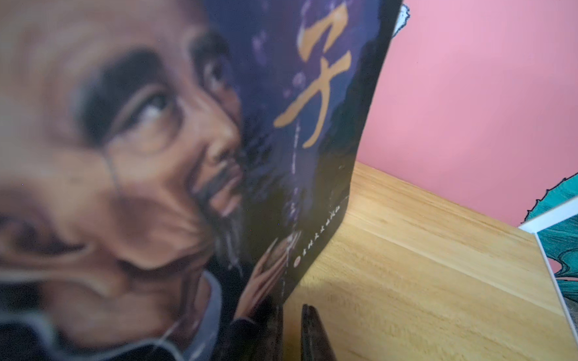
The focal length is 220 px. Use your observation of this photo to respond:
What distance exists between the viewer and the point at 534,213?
12.58 inches

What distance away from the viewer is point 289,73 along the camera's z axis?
2.37 inches

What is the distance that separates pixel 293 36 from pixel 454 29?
268 mm

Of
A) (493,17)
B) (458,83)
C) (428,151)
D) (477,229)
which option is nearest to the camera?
(477,229)

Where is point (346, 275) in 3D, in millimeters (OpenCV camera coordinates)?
(31, 49, 118)

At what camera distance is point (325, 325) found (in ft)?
0.333

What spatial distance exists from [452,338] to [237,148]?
136mm

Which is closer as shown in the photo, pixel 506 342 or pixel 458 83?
pixel 506 342

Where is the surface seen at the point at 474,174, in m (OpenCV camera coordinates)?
(0.266, -0.007, 0.316)

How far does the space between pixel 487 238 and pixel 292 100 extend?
0.172 m

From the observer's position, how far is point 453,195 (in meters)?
0.346

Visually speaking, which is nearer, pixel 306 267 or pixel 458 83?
pixel 306 267

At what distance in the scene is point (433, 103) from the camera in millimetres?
280

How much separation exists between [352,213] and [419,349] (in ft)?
0.240

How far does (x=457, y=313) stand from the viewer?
0.115 meters

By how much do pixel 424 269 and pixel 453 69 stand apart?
23.2cm

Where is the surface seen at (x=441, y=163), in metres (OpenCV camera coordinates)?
(0.223, -0.022, 0.323)

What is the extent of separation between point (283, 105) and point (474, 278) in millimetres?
152

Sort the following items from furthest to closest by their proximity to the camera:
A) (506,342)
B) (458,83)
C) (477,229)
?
(458,83)
(477,229)
(506,342)

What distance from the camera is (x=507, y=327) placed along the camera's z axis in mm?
115

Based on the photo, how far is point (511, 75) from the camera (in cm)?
23.9

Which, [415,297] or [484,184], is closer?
[415,297]

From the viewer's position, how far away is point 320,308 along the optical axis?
10.6 cm
